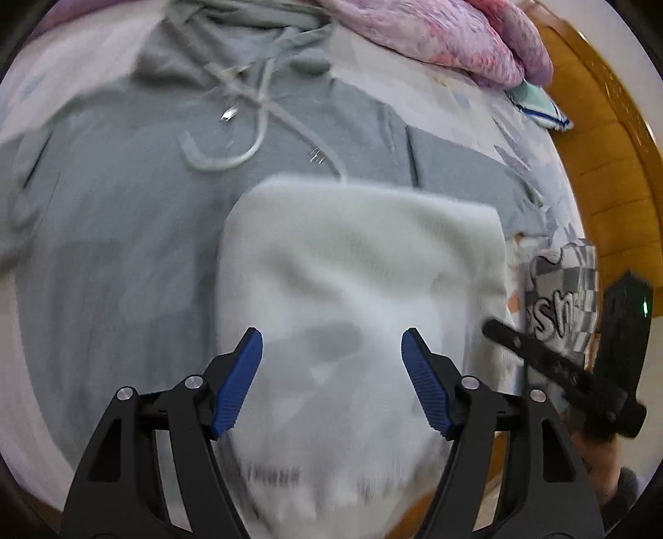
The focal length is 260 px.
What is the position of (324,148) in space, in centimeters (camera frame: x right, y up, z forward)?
(-0.6, 11.7, 23.1)

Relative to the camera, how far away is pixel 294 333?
14.3 centimetres

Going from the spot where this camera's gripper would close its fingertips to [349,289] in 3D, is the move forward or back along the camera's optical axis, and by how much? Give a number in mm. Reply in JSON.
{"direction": "forward", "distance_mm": 23}

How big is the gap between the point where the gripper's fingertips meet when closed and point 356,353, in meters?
0.032

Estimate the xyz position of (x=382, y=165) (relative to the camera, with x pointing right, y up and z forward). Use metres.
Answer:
(0.056, 0.109, 0.253)

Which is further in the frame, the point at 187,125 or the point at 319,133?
the point at 319,133

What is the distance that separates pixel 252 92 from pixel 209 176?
4.16 inches

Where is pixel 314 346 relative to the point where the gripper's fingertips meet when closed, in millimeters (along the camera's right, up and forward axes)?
(-9, -11, 15)

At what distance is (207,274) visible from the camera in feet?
0.592

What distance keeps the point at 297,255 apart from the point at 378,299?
59mm

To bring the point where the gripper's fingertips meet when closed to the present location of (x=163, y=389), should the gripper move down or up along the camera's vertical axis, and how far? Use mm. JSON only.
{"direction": "down", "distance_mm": 55}

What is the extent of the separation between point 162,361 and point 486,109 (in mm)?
784

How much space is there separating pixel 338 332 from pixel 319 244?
5.3cm

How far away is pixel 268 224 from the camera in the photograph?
0.143 m

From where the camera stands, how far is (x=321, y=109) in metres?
0.235

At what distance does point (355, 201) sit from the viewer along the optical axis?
0.510 ft

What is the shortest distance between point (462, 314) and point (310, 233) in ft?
0.465

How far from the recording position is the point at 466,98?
0.437 meters

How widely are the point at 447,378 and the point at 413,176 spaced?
0.260 m

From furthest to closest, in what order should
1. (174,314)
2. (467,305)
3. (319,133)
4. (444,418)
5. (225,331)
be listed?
(319,133) → (467,305) → (174,314) → (225,331) → (444,418)

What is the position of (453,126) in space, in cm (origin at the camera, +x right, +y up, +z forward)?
(22.1, 25.4, 37.0)

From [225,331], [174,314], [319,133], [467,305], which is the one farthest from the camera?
[319,133]

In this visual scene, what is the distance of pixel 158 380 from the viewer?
0.146 meters

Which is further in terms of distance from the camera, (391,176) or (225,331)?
(391,176)

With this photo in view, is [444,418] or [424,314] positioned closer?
[444,418]

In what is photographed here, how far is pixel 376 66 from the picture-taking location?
0.327m

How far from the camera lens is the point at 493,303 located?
19.7cm
